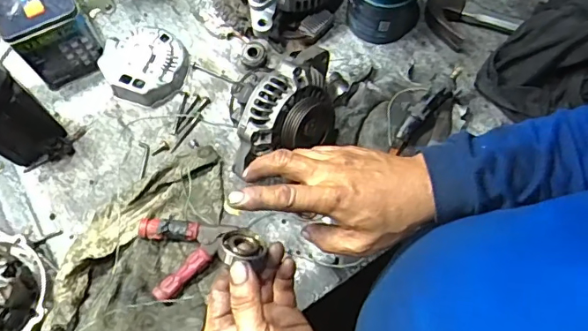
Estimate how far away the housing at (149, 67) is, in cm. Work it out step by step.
Opposite edges: (98, 65), (189, 65)
Real span ≈ 12.6 cm
Apparent span = 189 − 98 = 91 px
Focal length ≈ 490 px
Distance = focal length × real span ÷ apparent span = 490 × 12.6 ÷ 91 = 67.8 cm
